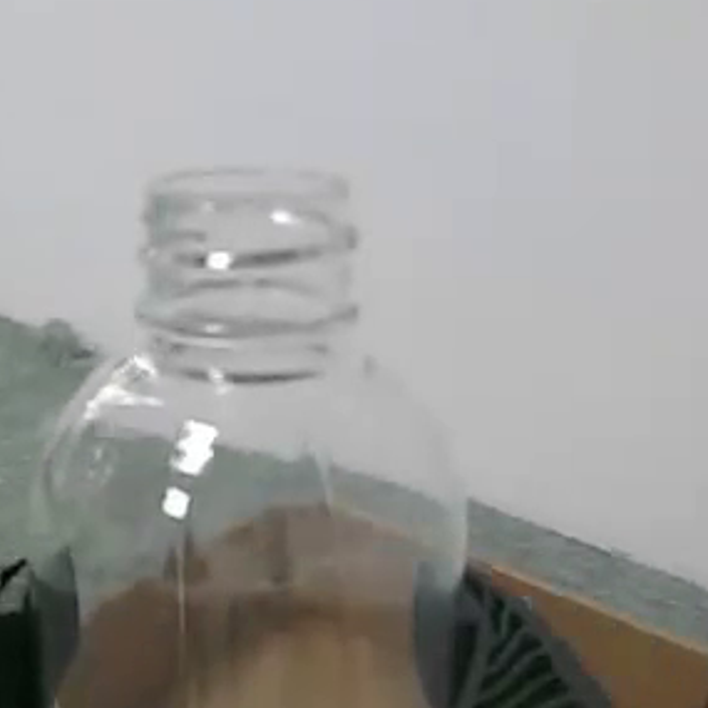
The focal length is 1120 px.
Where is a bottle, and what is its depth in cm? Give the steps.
Pixel: (249, 570)
Endpoints: (36, 562), (463, 562)
Size in the image = 463 - 36 = 427 px
Actual size: about 4.6 cm
Distance = focal length * actual size / size in the image = 1120 * 4.6 / 427 = 12.1 cm
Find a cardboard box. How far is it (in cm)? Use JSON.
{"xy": [664, 681], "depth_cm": 36.8}
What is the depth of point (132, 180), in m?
0.664
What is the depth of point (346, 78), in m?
0.571
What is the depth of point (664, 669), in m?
0.367
